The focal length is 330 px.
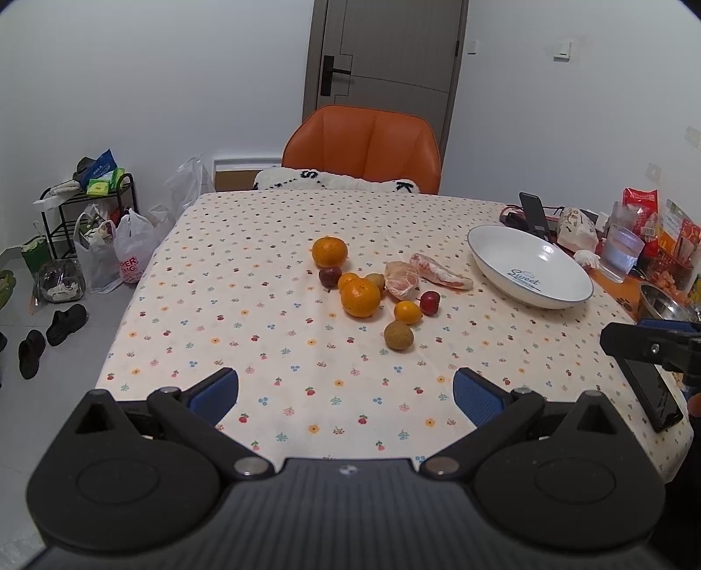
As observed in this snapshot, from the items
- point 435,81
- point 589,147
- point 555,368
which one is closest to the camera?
point 555,368

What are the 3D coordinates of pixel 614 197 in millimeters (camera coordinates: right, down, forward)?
(899, -323, 790)

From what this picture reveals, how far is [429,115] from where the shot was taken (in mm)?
1713

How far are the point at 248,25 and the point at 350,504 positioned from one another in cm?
193.0

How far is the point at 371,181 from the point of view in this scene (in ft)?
3.183

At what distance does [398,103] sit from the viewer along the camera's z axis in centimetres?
164.3

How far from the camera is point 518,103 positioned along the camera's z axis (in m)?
1.168

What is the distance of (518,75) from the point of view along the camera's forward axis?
1.114 meters

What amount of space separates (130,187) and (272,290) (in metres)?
1.769

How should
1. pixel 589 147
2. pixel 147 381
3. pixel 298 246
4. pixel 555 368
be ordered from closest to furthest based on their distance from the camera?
pixel 147 381 < pixel 555 368 < pixel 298 246 < pixel 589 147

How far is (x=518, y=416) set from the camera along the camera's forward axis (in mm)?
77

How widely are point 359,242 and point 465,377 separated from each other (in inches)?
14.27

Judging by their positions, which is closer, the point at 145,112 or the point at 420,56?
the point at 145,112

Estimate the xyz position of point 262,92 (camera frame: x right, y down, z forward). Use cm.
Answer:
(-46.1, -108.1, 147.3)

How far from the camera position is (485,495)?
4.8 centimetres

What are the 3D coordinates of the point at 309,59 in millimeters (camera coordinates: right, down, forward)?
(-209, -1240, 1403)

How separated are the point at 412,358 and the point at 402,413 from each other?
0.063 metres

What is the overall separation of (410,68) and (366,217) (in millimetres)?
1543

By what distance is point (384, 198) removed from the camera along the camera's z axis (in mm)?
648

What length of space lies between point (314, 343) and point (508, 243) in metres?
0.372

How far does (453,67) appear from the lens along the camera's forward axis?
5.050 ft

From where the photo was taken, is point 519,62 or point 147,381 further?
point 519,62

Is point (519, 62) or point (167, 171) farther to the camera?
point (167, 171)
